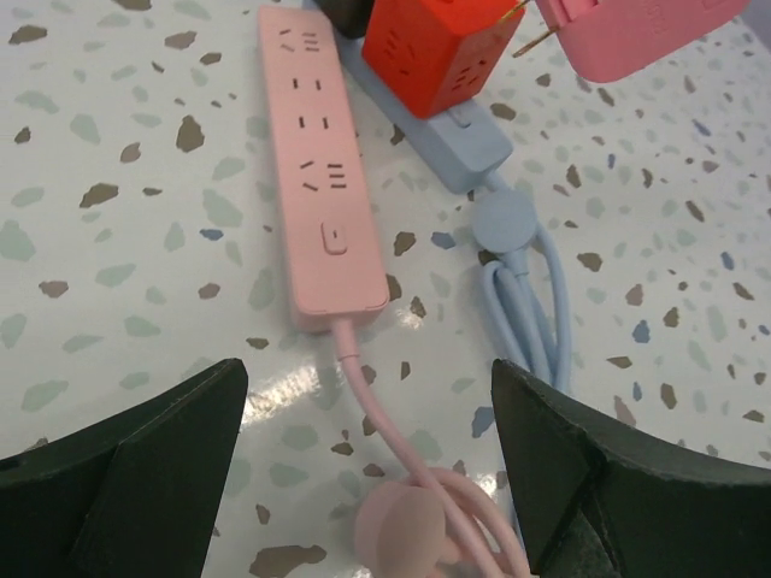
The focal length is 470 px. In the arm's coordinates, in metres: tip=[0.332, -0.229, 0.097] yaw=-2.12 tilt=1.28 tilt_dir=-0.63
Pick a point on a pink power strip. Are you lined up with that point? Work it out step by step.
Pink power strip: at (339, 282)
Where the gripper would land if lowered straight down: (325, 417)
Offset right in the picture: about -0.002 m
Offset up in the picture: about 0.054 m
Picture right, in the arm's axes = (cos(yaw), sin(yaw)) = (cos(-2.12), sin(-2.12)) = (-0.522, -0.853)
Picture up, in the arm's axes = (-sin(yaw), cos(yaw)) = (0.853, -0.522)
Move = offset right * picture right + offset up * picture up = -0.002 * (-0.522, -0.853) + 0.054 * (0.853, -0.522) = (0.047, -0.026) m
New position = tip + move = (0.332, -0.229) + (0.047, -0.026) = (0.379, -0.255) m
Length of the move = sqrt(0.047^2 + (-0.026)^2) = 0.054 m
Lined up (within 0.02 m)? 0.054 >= 0.02, so no
